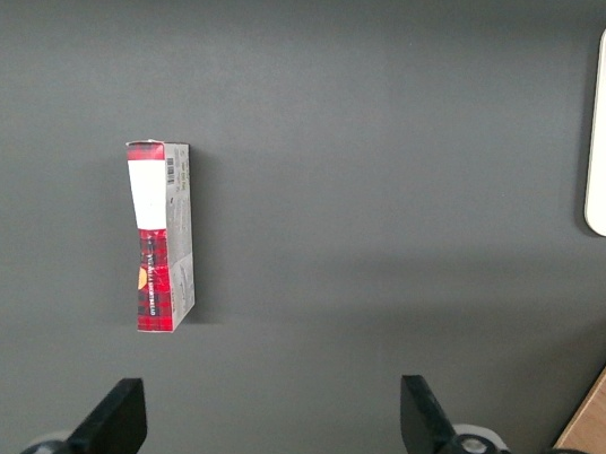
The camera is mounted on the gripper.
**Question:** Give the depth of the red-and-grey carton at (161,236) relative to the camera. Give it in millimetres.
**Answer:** Somewhere near 454 millimetres.

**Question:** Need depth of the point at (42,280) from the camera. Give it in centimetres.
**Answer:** I'd estimate 55.4 centimetres.

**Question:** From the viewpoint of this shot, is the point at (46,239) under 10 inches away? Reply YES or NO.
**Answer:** NO.

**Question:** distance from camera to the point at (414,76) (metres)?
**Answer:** That's 0.519 metres.

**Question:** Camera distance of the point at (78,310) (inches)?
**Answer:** Around 22.1 inches.

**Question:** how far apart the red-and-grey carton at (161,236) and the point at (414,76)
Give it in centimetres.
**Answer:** Estimated: 34.1 centimetres.

